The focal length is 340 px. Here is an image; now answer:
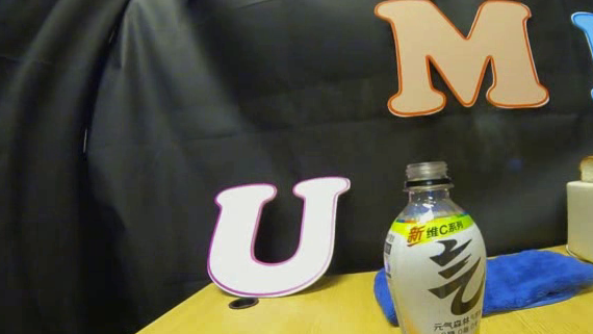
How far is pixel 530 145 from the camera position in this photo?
61.5 centimetres

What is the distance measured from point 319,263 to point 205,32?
0.752 m

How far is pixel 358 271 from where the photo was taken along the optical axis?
69.8 cm

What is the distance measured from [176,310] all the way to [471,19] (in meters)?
0.976

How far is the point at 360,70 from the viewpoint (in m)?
0.739

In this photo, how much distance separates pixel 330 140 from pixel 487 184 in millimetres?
369

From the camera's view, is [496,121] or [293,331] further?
[496,121]

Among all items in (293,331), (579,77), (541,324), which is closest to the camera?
(541,324)

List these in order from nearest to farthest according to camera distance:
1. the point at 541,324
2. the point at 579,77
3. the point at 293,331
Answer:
the point at 541,324 < the point at 293,331 < the point at 579,77

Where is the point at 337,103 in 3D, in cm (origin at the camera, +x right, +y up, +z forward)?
(8.6, 16.4, 74.6)

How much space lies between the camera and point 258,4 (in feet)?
2.728

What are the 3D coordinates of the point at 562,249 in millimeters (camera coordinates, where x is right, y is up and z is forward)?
(578, -193, 540)

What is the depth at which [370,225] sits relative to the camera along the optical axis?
70.2cm

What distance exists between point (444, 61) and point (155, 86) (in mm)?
732

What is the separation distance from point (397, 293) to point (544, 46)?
821mm

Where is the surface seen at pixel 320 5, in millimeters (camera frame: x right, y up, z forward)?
(27, 479, 785)

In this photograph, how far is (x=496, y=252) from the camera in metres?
0.623

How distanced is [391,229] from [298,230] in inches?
22.16

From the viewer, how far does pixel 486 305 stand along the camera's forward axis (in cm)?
32.9

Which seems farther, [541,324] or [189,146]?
[189,146]

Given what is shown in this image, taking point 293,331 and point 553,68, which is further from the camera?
point 553,68

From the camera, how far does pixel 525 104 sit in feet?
2.044

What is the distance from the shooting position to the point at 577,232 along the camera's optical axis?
0.454 meters
